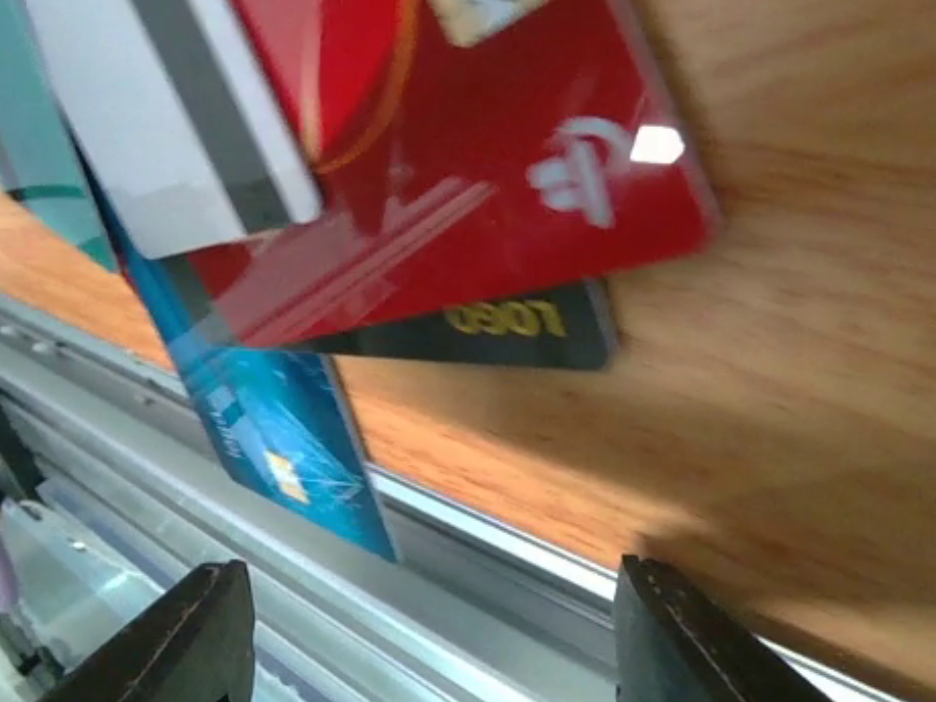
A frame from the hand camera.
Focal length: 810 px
Measured at the fingertips, my distance to the card at [437, 11] is 7 centimetres.
